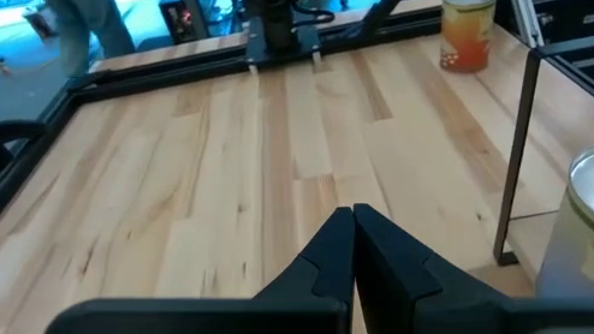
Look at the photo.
In camera coordinates, the surface at <122, 224> has a depth of 43 cm.
The image puts the surface at <354, 324> at a depth of 29 cm.
The camera sees the surface at <458, 137> at a depth of 43 cm.
From the viewpoint of this photo, the thin black post at pixel <520, 114> is 22 cm away.
The surface at <315, 220> lies at roughly 38 cm from the camera.
The distance from the camera to the surface at <542, 239> is 26 cm.
